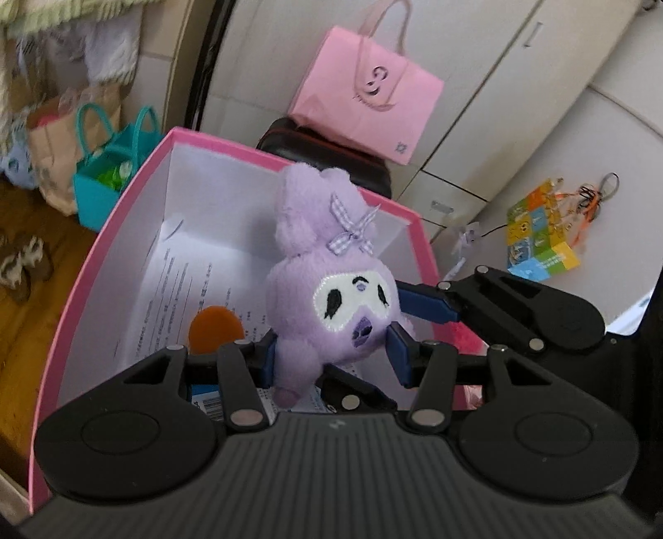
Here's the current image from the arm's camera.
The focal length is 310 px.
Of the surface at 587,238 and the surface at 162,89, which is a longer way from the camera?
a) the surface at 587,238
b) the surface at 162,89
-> b)
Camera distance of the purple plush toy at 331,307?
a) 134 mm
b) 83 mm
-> a)
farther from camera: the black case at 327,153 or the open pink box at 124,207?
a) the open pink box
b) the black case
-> b)
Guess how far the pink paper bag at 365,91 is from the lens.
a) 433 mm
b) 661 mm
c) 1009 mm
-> b)
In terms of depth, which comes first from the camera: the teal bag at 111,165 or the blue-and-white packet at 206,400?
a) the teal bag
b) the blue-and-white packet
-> b)
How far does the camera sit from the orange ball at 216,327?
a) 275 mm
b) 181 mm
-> b)
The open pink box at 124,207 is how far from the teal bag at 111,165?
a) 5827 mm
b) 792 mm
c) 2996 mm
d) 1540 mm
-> b)
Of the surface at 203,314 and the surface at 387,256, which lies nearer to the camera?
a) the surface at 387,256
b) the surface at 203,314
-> b)
